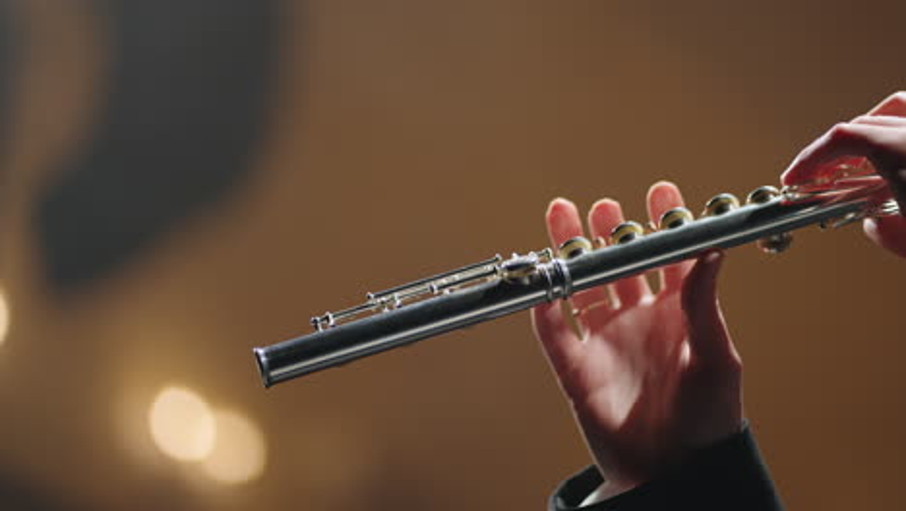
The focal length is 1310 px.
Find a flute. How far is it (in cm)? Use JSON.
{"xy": [556, 273], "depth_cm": 63.2}
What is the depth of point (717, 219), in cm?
63.8
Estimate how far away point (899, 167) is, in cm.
58.4
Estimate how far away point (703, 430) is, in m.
0.625
